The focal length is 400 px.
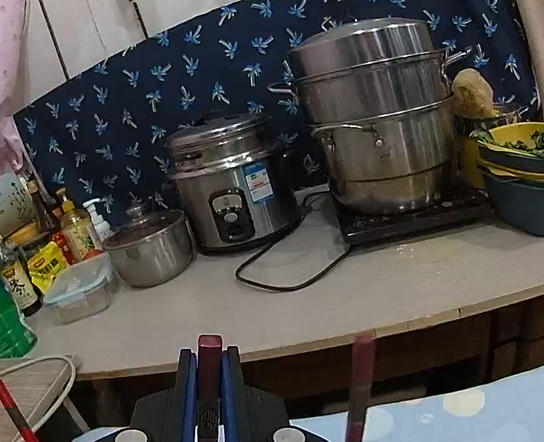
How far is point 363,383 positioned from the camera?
14.7 cm

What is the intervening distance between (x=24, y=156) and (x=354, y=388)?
4.012 ft

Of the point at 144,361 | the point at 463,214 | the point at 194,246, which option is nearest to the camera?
the point at 144,361

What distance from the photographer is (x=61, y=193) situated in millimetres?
899

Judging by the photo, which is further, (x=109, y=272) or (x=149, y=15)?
(x=149, y=15)

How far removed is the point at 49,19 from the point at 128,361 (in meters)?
1.069

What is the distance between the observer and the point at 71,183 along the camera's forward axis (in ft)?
3.553

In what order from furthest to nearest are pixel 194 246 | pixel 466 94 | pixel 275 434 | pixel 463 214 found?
pixel 194 246 → pixel 466 94 → pixel 463 214 → pixel 275 434

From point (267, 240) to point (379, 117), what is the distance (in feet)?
1.115

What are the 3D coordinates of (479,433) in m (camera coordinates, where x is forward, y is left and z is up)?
(0.309, -0.211, -0.195)

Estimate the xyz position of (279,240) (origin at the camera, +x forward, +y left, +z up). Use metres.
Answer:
(0.818, -0.015, -0.040)

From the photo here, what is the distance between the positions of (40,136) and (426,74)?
3.383ft

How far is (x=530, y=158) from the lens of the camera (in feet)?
1.628

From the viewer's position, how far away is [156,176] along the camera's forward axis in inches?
42.49

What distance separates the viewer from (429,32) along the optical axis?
22.82 inches

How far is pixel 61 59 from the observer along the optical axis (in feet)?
3.384

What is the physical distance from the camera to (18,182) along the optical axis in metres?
1.007

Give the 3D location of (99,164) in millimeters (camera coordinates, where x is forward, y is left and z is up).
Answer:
(1071, 491, 174)

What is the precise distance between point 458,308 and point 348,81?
1.205 ft

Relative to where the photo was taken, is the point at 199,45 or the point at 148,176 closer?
the point at 199,45

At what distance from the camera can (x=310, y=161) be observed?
3.355ft

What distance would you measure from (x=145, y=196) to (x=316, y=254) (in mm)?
618

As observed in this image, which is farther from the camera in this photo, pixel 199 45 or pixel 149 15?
pixel 149 15
